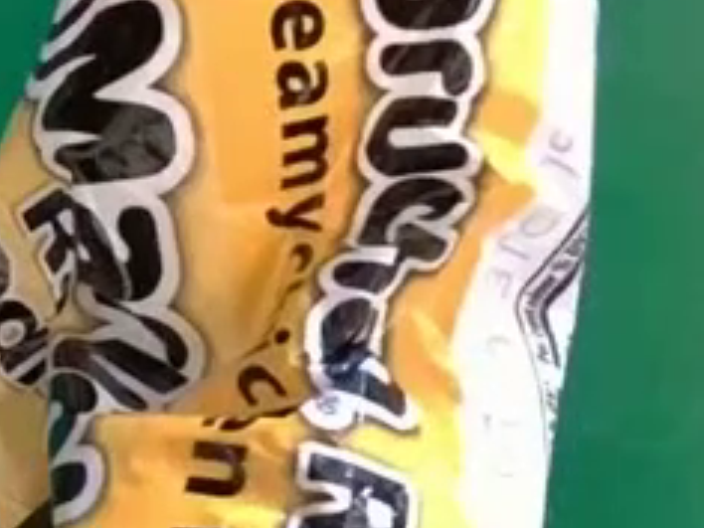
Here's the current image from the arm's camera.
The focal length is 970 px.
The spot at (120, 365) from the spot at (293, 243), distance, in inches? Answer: 0.7
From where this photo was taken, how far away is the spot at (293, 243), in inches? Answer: 2.9
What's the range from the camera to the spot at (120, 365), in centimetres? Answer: 7.5
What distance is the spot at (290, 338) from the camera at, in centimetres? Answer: 6.9
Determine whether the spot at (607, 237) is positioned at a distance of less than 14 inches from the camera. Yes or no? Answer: yes
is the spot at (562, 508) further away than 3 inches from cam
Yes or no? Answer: yes
